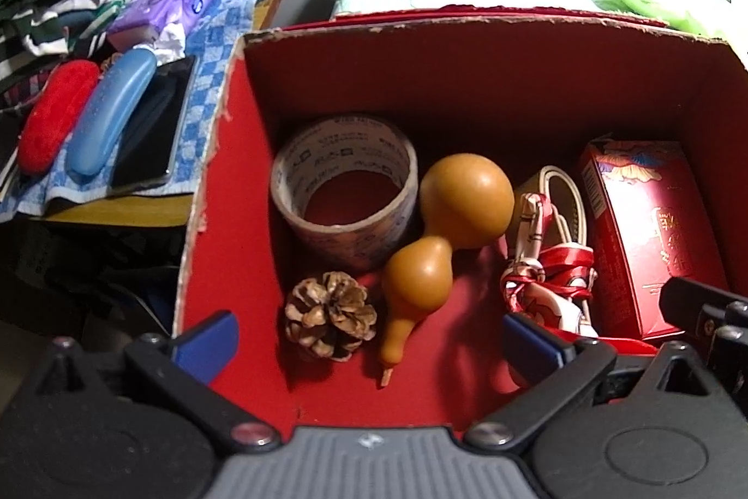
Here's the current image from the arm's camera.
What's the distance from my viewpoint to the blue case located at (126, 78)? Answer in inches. 13.7
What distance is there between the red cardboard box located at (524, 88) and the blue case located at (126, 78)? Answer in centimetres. 37.4
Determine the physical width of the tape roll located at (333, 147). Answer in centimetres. 8.3
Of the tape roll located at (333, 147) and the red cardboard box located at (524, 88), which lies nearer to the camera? red cardboard box
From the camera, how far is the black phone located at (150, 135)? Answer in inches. 14.0
